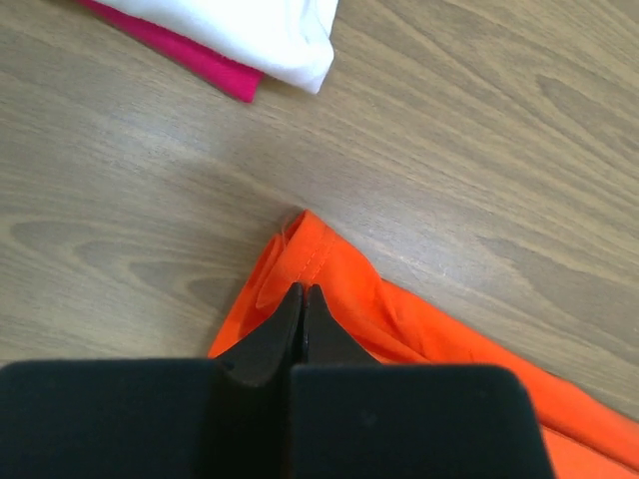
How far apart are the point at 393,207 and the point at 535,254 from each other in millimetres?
98

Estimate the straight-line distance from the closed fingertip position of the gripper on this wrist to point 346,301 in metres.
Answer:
0.049

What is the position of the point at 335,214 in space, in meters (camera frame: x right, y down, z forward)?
(0.007, -0.015, 0.200)

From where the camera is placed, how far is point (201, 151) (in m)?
0.180

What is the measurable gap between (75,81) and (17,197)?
55 mm

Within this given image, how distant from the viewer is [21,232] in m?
0.168

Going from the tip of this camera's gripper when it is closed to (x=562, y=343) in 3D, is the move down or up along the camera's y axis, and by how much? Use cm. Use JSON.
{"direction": "down", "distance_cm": 4.6}

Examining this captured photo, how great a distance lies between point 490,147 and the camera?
0.215m

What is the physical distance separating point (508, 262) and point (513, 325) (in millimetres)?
40

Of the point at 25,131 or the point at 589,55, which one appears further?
the point at 589,55

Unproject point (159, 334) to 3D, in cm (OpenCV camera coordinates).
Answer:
(-7.9, 4.4, 18.9)

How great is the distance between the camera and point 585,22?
0.217 m

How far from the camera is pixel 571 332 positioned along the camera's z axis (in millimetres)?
250

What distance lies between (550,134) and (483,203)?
2.25 inches

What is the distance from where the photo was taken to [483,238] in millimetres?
223

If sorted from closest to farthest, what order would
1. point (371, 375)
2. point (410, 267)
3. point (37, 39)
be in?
point (371, 375)
point (37, 39)
point (410, 267)

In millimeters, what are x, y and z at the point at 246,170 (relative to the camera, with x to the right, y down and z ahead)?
(-36, -35, 186)

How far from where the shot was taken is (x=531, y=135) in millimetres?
220

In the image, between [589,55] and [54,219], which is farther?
[589,55]

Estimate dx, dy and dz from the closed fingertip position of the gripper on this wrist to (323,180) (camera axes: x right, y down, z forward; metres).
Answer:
(0.007, -0.051, 0.047)

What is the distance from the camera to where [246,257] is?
193mm

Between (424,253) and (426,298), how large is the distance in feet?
0.086

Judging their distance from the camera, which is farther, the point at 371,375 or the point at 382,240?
the point at 382,240

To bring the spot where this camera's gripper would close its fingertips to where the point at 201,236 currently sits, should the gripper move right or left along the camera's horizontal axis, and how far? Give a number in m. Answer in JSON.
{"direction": "left", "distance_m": 0.051}

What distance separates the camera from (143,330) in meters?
0.187

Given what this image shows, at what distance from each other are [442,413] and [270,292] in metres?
0.153

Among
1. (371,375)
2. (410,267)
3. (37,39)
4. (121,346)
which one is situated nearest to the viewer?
(371,375)
